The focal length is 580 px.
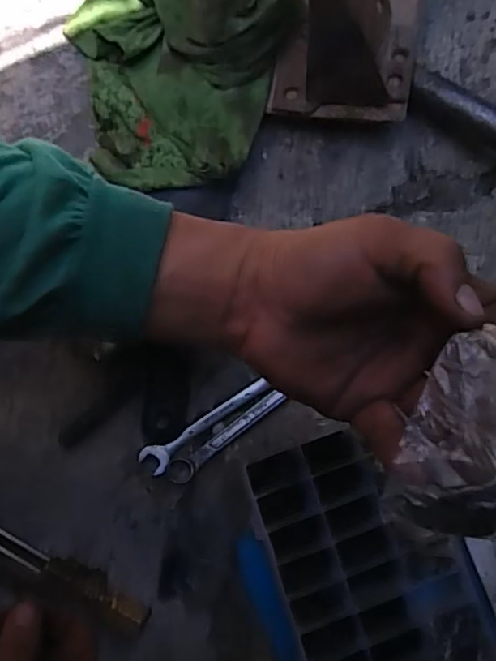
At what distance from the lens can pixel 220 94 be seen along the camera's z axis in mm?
617

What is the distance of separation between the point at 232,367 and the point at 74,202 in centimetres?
30.3

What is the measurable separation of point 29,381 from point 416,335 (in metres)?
0.380

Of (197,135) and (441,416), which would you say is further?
(197,135)

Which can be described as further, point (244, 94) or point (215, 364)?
point (244, 94)

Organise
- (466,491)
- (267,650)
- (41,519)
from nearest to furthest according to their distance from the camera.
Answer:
(466,491) → (267,650) → (41,519)

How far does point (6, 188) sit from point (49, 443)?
0.312m

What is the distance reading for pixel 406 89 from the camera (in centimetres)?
61.2

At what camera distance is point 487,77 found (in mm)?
684

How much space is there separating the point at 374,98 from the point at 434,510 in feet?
1.558

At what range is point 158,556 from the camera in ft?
1.591

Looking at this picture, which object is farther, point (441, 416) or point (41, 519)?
point (41, 519)

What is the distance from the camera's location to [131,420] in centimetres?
52.0

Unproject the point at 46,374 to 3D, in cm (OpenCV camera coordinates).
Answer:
(-19.1, 4.3, 53.0)

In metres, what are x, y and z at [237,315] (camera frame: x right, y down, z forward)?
(-0.006, -0.006, 0.280)

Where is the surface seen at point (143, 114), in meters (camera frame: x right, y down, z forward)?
(-0.110, -0.219, 0.624)

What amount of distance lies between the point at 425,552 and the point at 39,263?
0.321m

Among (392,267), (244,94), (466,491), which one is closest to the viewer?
(466,491)

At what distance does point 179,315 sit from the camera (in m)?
0.283

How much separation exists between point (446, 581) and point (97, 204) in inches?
13.34

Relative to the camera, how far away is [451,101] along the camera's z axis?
60.9cm

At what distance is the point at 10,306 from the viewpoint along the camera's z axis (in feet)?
0.856

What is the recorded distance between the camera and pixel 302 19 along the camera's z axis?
2.141 ft
